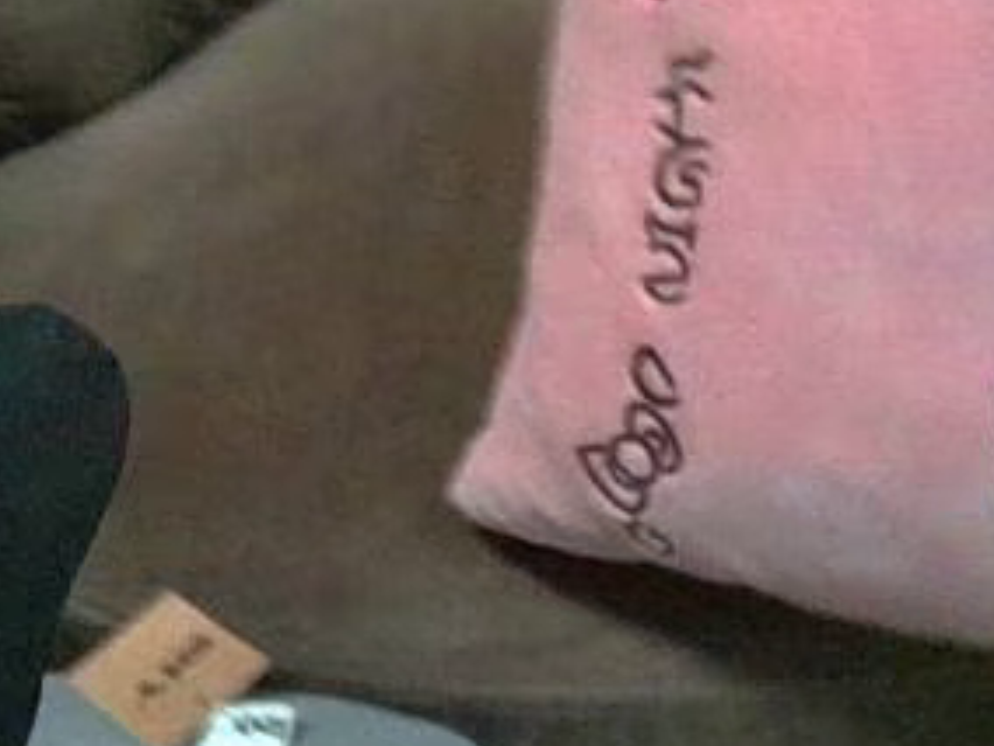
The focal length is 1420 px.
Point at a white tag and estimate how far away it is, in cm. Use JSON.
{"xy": [246, 726], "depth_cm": 40.3}
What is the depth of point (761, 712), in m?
0.41
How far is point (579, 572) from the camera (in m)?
0.42
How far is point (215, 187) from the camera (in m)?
0.58
